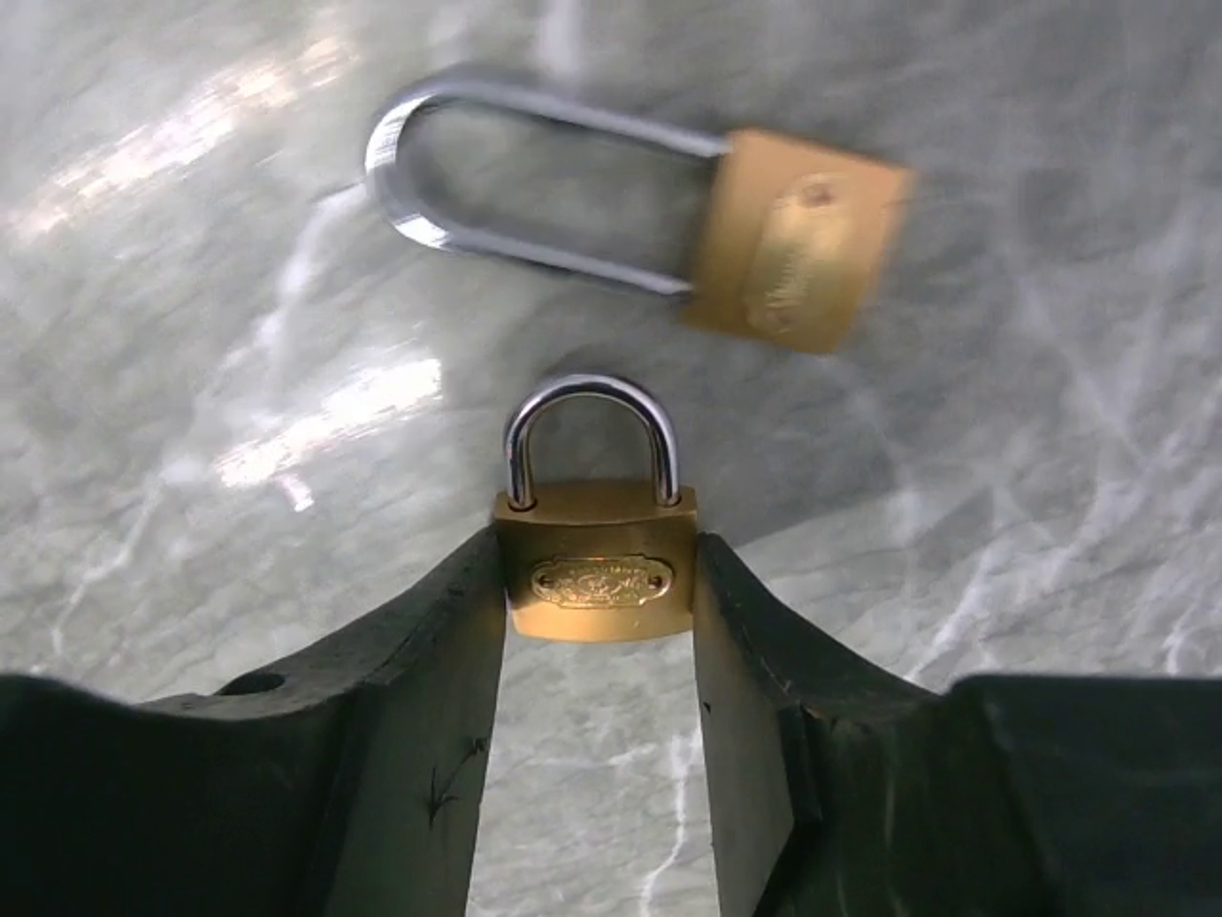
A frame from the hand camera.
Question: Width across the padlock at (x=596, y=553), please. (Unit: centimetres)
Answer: 3.7

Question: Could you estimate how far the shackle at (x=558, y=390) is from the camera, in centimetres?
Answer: 12.7

